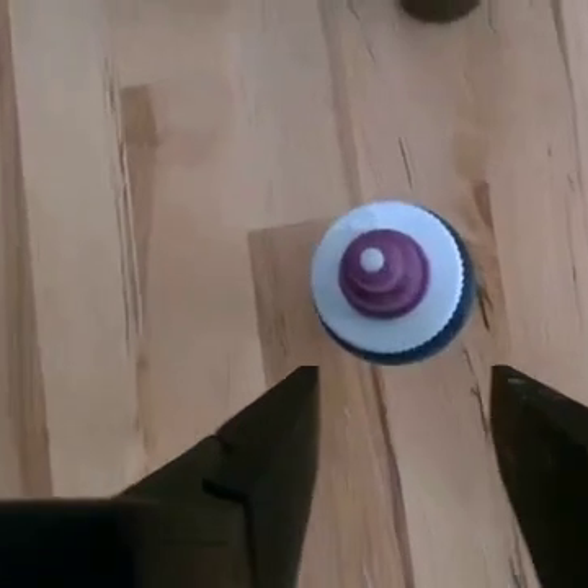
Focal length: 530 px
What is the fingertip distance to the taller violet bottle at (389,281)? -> About 3.2 centimetres from the taller violet bottle at (389,281).
